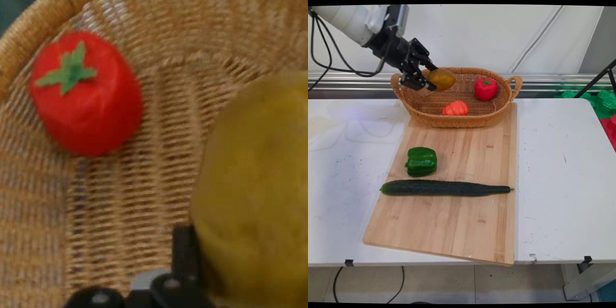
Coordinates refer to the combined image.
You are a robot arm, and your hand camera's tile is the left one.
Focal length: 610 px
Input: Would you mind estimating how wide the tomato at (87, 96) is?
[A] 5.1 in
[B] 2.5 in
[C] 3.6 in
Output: B
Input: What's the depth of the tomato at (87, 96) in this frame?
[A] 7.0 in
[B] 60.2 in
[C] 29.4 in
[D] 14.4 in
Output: D
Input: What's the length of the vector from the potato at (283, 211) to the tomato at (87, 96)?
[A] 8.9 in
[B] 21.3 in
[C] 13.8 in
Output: A
